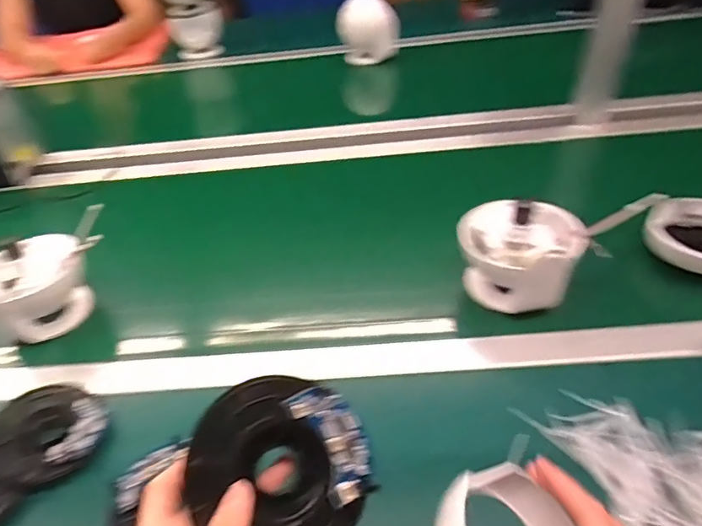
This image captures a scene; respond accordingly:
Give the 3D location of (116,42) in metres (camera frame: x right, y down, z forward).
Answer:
(-0.687, -0.643, 1.451)

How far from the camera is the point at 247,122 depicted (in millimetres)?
1454

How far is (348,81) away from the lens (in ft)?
4.105

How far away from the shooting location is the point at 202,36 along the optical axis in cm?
128.9

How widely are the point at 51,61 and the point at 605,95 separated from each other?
1.344m

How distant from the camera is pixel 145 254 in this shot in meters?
1.084

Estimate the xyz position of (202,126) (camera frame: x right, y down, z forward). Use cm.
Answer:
(-44.3, -40.5, 149.2)

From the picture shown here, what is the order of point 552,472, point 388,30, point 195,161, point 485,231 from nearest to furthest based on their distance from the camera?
point 552,472, point 485,231, point 195,161, point 388,30

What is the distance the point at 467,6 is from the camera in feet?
4.650

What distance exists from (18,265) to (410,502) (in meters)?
0.487

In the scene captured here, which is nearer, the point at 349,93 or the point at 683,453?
the point at 683,453

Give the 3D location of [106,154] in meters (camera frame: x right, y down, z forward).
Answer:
(-0.446, -0.197, 0.899)

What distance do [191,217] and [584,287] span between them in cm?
77.7

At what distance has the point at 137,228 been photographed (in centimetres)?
106.5

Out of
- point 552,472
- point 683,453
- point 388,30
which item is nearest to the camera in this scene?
point 552,472

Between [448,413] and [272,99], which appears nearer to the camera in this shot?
[448,413]

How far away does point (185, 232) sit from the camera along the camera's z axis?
109.0cm

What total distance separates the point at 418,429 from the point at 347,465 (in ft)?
0.741

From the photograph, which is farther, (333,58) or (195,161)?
(333,58)

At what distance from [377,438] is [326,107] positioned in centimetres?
101.1

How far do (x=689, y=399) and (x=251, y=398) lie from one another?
0.403 meters

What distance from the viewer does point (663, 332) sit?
54.0 centimetres

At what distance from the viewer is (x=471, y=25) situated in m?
1.439
